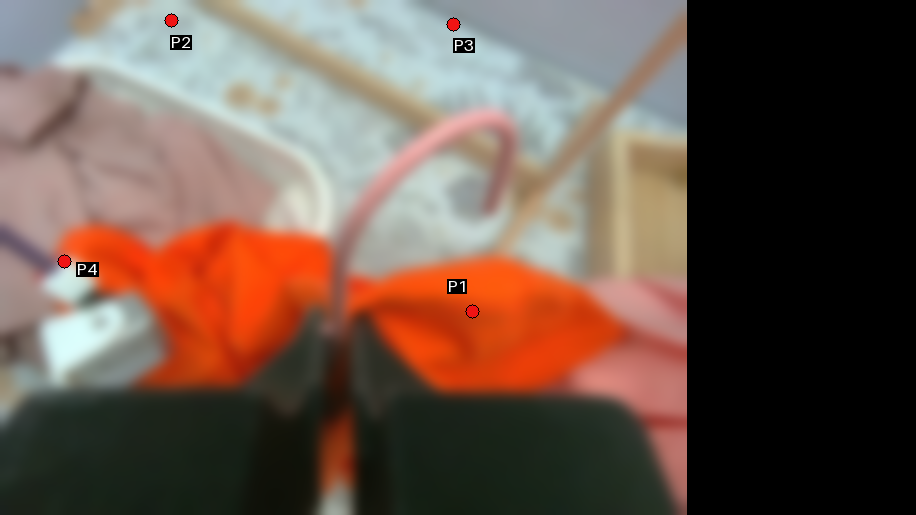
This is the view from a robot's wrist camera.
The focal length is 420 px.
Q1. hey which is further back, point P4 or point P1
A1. Point P4

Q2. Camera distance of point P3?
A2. Approx. 557 millimetres

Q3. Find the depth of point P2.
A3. Approx. 558 millimetres

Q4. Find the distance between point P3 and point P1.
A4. Approx. 529 millimetres

